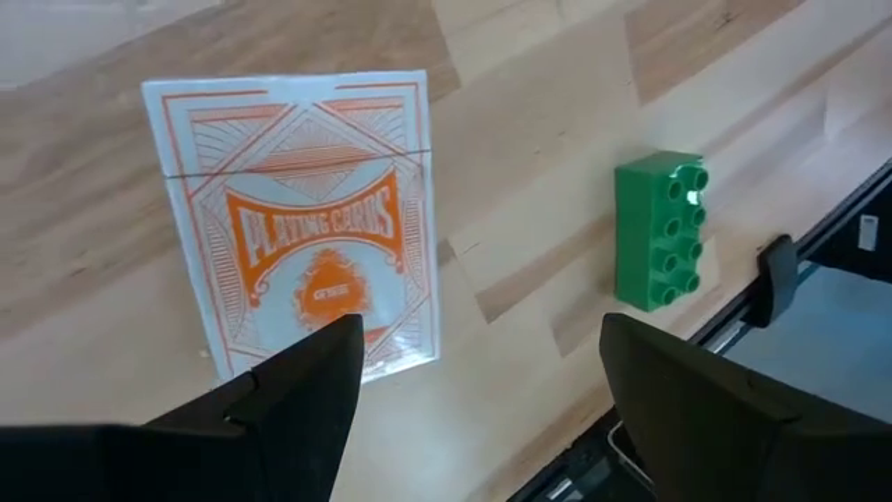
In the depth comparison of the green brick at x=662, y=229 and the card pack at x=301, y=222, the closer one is the card pack.
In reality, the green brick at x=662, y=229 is 3.6 cm wide.
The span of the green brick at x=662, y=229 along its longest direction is 6.8 cm.
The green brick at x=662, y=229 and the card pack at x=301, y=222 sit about 14.5 cm from each other.
